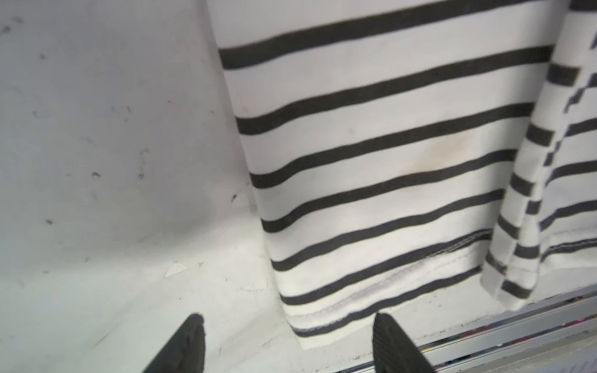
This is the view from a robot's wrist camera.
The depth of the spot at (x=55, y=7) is 6.7 centimeters.
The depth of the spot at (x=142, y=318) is 12.8 centimeters.
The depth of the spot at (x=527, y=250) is 11.2 centimeters.
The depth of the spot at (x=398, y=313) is 16.4 centimeters.
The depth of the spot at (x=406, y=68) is 8.9 centimeters.
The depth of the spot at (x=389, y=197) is 11.8 centimeters.
